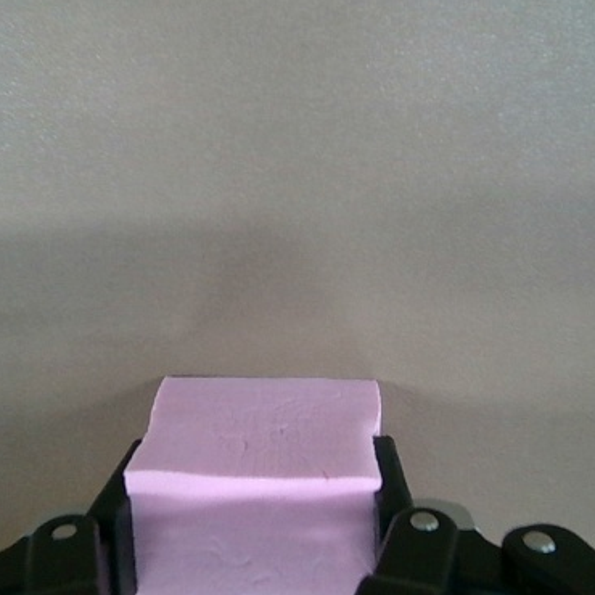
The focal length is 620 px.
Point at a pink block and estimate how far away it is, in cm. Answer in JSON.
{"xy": [251, 478], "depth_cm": 12.4}
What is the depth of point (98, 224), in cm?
17.6
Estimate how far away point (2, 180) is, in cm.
17.6
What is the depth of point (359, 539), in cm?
12.5
